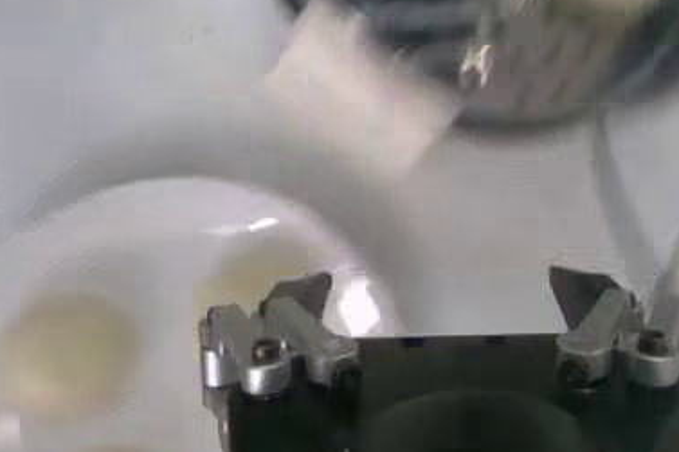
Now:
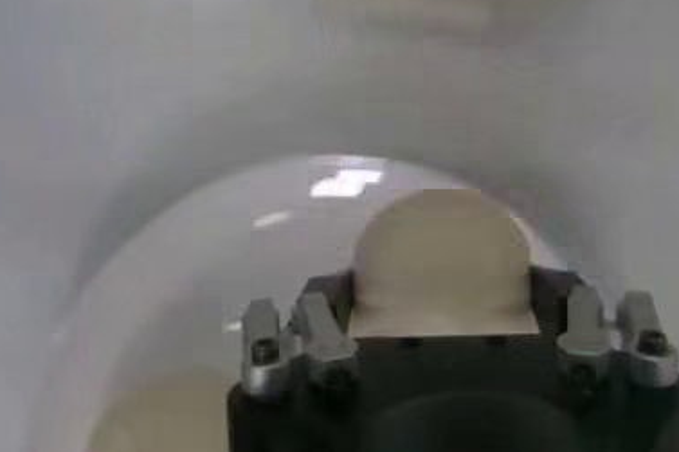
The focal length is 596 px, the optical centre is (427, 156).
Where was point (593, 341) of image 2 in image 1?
on the gripper
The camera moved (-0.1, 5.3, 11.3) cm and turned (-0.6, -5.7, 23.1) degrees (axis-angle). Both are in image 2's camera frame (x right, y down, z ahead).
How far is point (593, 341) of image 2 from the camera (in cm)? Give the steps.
Same point in image 1: it moves with the camera, so can't triangulate
Estimated depth ≈ 16.0 cm
